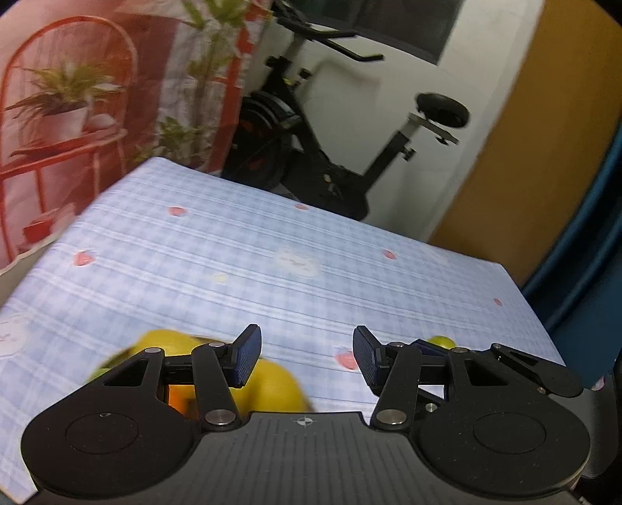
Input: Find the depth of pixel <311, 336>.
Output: about 297 millimetres
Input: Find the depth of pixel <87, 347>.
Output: about 195 millimetres
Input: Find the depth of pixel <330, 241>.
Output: about 454 millimetres
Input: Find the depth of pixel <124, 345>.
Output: about 214 millimetres
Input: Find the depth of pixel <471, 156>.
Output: about 1065 millimetres
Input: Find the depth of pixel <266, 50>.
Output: about 1187 millimetres
